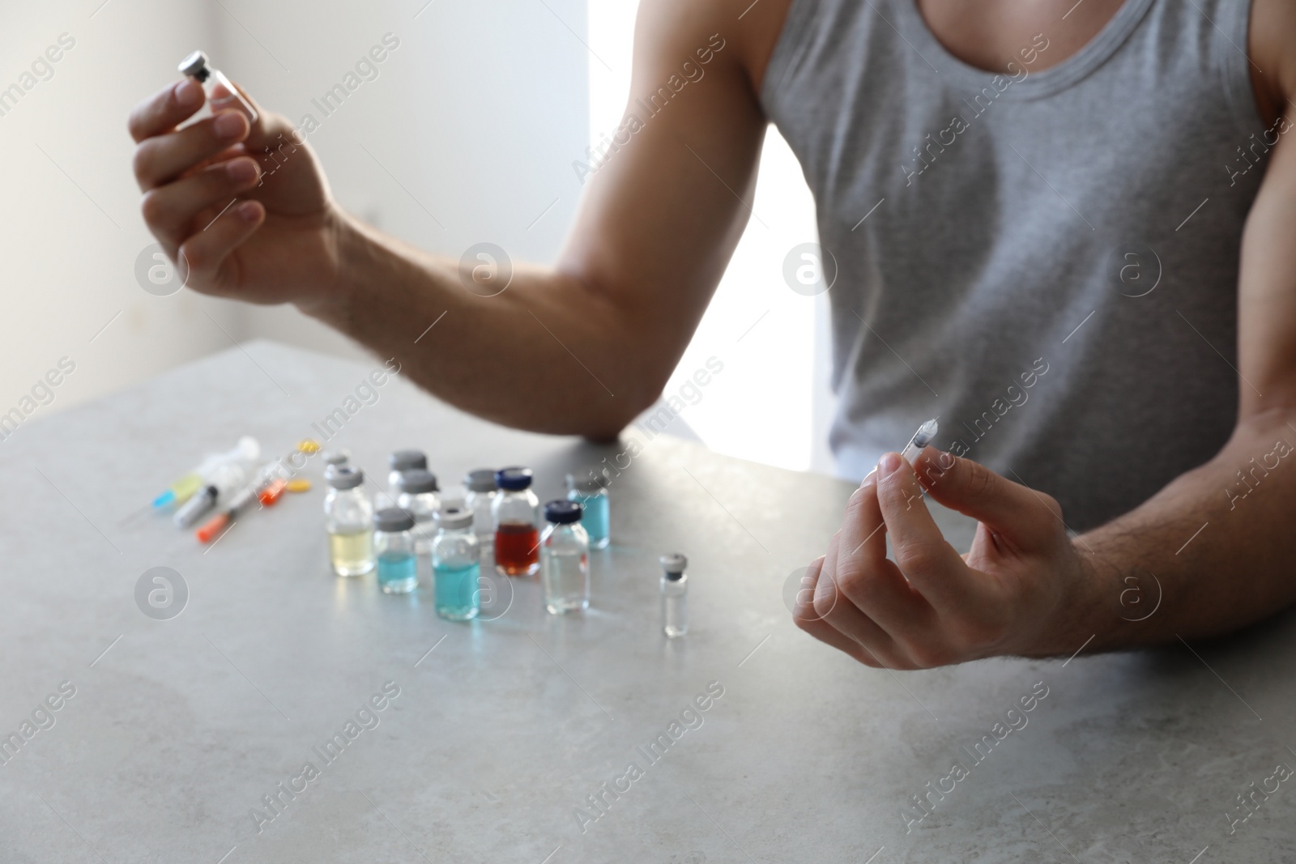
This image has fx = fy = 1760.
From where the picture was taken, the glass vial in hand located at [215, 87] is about 89.1 centimetres away.
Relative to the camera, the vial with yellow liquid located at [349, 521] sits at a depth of 94.5 centimetres.
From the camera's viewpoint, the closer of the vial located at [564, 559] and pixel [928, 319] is the vial located at [564, 559].
